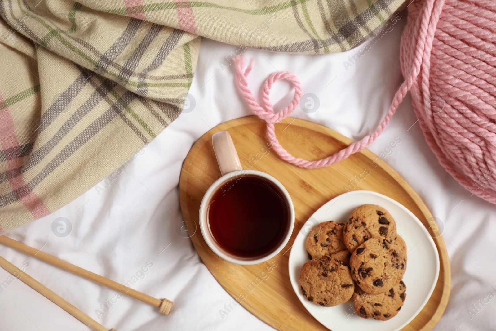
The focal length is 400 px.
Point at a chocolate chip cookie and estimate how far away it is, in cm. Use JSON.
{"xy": [377, 265], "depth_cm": 36.0}
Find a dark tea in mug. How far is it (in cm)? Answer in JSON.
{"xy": [249, 216], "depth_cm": 37.7}
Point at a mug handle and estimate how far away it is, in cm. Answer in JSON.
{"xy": [225, 153], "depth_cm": 36.1}
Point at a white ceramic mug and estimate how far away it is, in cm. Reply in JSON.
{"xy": [230, 176], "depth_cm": 34.9}
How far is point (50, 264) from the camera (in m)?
0.41
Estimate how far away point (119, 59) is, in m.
0.36
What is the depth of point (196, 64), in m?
0.39
